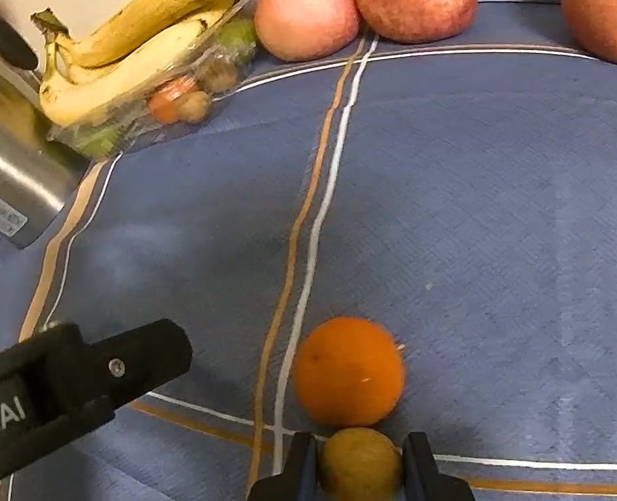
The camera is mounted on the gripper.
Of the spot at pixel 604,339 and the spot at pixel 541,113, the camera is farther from the spot at pixel 541,113.
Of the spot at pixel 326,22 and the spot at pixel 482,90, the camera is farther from the spot at pixel 326,22.
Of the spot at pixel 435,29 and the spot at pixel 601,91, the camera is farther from the spot at pixel 435,29.
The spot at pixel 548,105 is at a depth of 171 millimeters.
